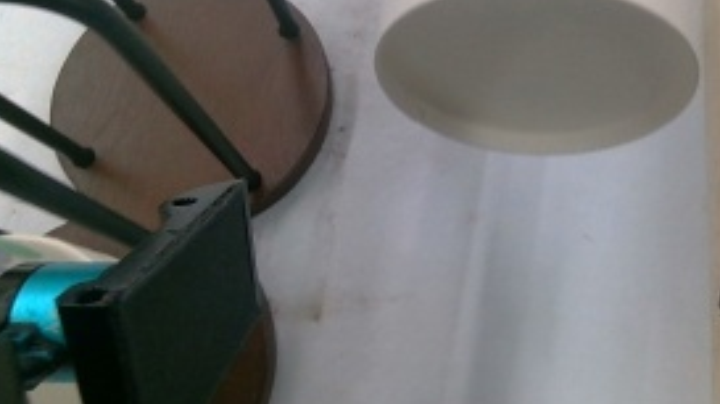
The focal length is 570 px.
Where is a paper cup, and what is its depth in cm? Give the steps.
Location: (541, 35)
Opposite edges: (383, 19), (700, 19)
Span in pixels = 700 − 383 = 317 px
Real span ≈ 4.5 cm
Distance from the camera = focal length × real span / span in pixels = 570 × 4.5 / 317 = 8.1 cm
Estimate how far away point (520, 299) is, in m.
0.20
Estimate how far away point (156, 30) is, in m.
0.23
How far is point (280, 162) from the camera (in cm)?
21.1
